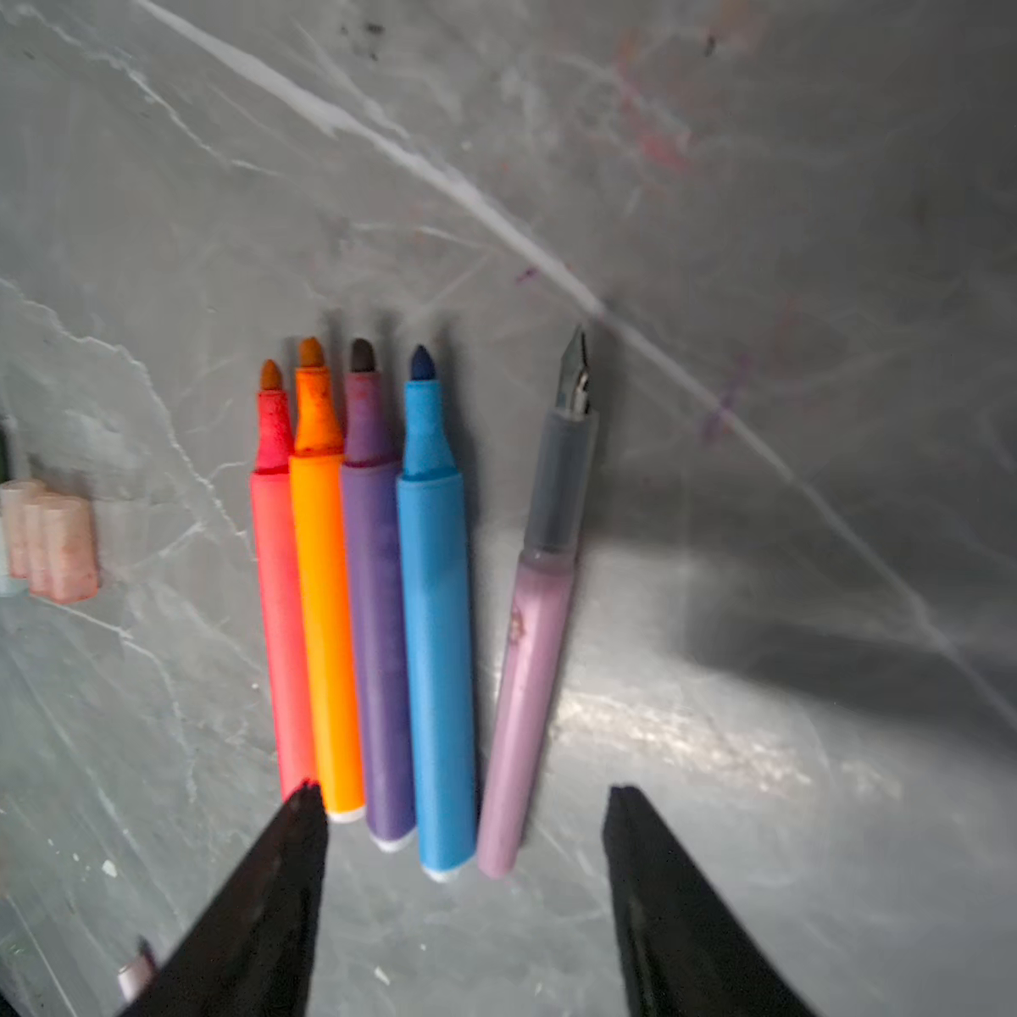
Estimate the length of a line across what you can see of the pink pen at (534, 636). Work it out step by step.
Actual size ≈ 12.2 cm
Endpoints: (494, 877), (584, 338)
Size in pixels = √((584 - 494)² + (877 - 338)²) = 546 px
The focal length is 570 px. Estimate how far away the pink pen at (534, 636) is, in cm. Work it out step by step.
Distance from the camera = focal length · actual size / size in pixels = 570 · 12.2 / 546 = 12.7 cm
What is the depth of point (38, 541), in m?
0.22
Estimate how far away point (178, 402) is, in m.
0.18
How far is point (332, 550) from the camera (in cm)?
14.1
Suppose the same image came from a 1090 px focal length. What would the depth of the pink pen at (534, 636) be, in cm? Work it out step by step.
Distance from the camera = focal length · actual size / size in pixels = 1090 · 12.2 / 546 = 24.4 cm
